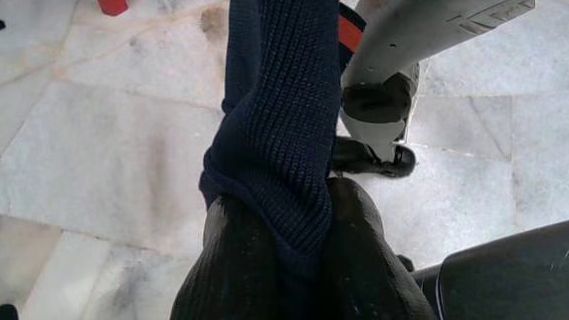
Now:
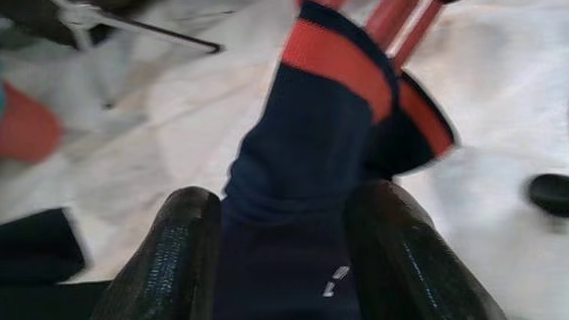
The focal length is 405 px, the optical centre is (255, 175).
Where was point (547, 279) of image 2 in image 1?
hidden
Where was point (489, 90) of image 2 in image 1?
hidden
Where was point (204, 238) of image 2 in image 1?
on the gripper
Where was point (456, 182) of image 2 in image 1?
hidden
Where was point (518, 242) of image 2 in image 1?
hidden
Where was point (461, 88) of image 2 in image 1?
hidden
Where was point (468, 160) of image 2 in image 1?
hidden
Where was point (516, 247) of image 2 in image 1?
hidden
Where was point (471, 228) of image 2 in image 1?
hidden
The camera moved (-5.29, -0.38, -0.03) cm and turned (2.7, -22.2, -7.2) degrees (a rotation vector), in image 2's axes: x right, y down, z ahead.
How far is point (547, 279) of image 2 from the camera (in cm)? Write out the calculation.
In image 1: hidden, so can't triangulate
Depth ≈ 64.9 cm
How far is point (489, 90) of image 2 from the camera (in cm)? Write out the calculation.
In image 1: hidden, so can't triangulate
Depth ≈ 80.5 cm
